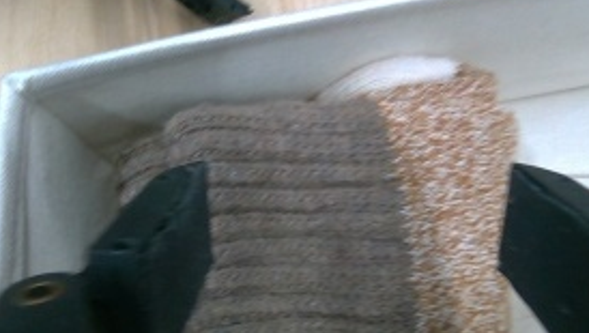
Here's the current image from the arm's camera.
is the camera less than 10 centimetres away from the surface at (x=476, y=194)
No
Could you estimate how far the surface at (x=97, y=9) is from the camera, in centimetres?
25.0 centimetres
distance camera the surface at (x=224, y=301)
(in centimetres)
13.1 centimetres
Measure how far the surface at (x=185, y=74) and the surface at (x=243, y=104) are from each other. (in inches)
1.2 inches
